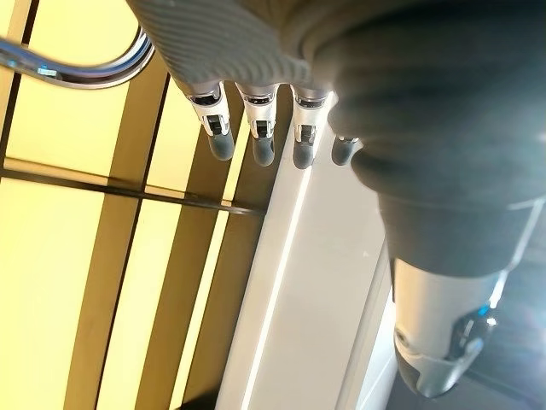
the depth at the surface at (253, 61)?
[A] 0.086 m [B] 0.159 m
A
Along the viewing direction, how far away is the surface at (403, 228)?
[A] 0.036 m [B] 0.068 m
B
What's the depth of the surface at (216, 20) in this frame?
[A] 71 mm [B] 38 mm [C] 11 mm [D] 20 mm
A
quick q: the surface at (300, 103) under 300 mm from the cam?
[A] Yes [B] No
A
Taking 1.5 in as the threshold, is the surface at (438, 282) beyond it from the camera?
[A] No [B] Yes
B
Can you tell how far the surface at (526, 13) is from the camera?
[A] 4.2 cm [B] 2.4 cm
A
